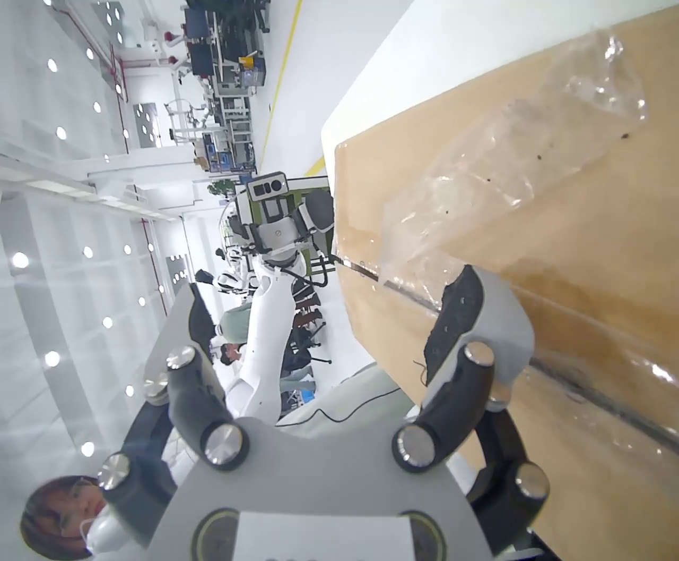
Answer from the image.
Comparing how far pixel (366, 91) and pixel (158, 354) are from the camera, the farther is pixel (366, 91).
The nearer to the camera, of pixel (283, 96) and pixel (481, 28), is pixel (481, 28).
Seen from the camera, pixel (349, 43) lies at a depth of 156 centimetres.
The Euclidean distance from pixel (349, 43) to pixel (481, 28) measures 181 centimetres.
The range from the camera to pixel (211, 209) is 654 centimetres.
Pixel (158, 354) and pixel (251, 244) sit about 27 centimetres from each other.
